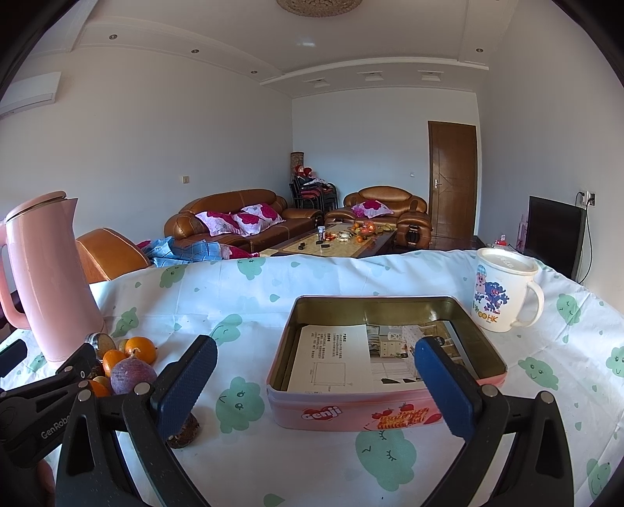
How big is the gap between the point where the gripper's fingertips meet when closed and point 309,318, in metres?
0.172

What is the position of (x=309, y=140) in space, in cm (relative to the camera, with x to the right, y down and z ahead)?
(-11.3, -251.5, 423.7)

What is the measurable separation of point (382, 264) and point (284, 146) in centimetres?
449.2

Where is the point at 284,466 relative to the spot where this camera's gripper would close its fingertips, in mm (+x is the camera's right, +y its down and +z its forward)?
(-23, 108, 0)

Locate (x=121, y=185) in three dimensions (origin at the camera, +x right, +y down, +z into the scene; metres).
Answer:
(-1.940, -0.832, 1.714)

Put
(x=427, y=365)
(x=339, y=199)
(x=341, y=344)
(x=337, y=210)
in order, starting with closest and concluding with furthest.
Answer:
(x=427, y=365) → (x=341, y=344) → (x=337, y=210) → (x=339, y=199)

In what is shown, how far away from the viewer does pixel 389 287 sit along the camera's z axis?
33.8 cm

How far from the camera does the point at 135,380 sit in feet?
0.490

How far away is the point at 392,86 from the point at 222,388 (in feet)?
15.776

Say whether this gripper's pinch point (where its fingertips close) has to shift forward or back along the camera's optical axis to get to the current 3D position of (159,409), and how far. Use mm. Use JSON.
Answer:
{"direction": "back", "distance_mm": 75}

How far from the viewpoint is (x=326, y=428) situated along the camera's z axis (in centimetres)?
16.0

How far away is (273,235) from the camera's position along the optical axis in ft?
8.454

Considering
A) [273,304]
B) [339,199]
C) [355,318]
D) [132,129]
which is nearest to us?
[355,318]

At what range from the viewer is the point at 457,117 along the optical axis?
3.032 m

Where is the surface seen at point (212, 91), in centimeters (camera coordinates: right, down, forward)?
(-140.9, -245.2, 241.0)

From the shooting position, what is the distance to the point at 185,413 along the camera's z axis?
2.64 inches

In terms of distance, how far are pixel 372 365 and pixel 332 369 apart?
0.042 meters

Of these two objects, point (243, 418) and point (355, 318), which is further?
point (355, 318)

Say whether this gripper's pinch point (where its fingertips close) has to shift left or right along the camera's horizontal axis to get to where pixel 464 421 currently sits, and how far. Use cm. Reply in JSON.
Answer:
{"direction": "right", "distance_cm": 4.7}

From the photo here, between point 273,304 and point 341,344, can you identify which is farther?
point 273,304

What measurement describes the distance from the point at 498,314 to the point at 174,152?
121.00 inches

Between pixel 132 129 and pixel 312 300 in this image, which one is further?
pixel 132 129

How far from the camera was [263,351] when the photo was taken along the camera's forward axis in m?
0.259

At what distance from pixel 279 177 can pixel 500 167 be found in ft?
12.134

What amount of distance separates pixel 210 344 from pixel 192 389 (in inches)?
0.89

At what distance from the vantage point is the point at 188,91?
2093 millimetres

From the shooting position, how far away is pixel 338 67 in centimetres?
270.3
